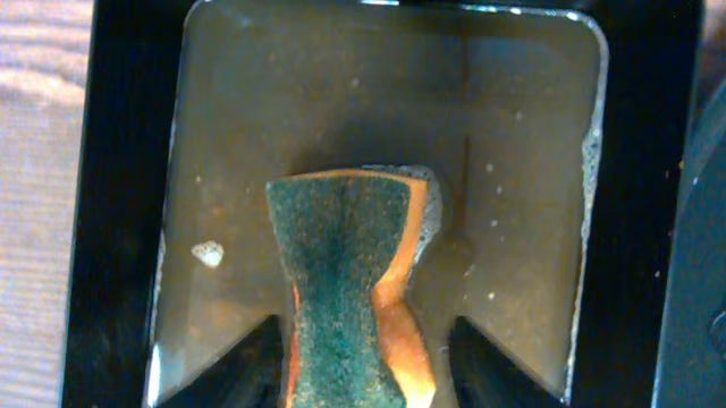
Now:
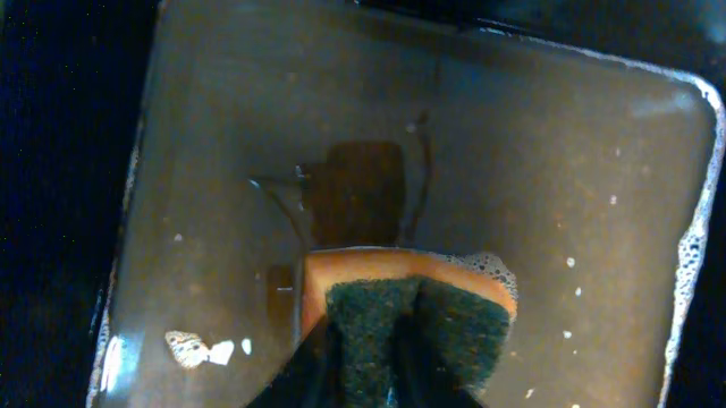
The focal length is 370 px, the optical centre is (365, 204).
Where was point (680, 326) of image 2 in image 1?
[589, 210]
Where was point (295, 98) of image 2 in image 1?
[273, 72]
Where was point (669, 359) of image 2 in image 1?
[585, 237]
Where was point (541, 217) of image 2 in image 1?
[463, 136]
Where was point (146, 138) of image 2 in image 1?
[179, 112]
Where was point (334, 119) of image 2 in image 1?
[301, 83]
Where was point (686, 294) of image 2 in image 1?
[592, 183]
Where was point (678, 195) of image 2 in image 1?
[577, 107]
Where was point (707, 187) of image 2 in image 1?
[599, 98]
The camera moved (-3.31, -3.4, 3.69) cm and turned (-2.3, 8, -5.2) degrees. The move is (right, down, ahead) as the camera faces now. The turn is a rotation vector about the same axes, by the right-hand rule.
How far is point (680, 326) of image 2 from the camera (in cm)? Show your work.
Match in image 1: (589, 210)
Lens distortion: small
Corrected for the turn = (589, 210) rotated by (2.3, -8, 5.2) degrees = (523, 212)
Parallax in x = 523 - 680 = -157 px
Pixels from centre = 523 - 365 = 158 px
Depth = (focal length * move right - pixels from centre * move ahead) / parallax = (370 * (-3.31) - 158 * 3.69) / (-157) = (-1224.7 - 583.02) / (-157) = -1807.72 / (-157) = 11.5 cm
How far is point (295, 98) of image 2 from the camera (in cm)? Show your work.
Match in image 1: (273, 72)
Lens distortion: small
Corrected for the turn = (273, 72) rotated by (2.3, -8, 5.2) degrees = (228, 38)
Parallax in x = 228 - 295 = -67 px
Pixels from centre = 228 - 365 = -137 px
Depth = (focal length * move right - pixels from centre * move ahead) / parallax = (370 * (-3.31) - (-137) * 3.69) / (-67) = (-1224.7 - (-505.53)) / (-67) = -719.17 / (-67) = 10.7 cm
